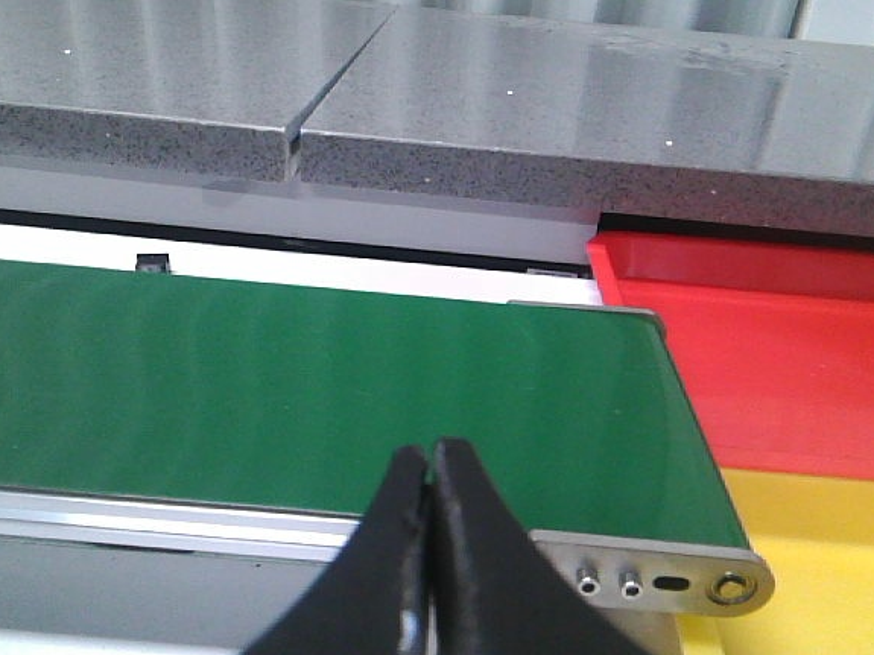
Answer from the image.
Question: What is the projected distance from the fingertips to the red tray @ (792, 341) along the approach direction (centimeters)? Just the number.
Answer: 35.9

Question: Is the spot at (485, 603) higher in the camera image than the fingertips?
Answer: no

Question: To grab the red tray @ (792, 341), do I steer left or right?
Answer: right

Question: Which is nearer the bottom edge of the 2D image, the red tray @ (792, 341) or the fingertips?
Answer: the fingertips

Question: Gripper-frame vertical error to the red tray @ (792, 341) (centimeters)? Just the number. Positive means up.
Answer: -13.1

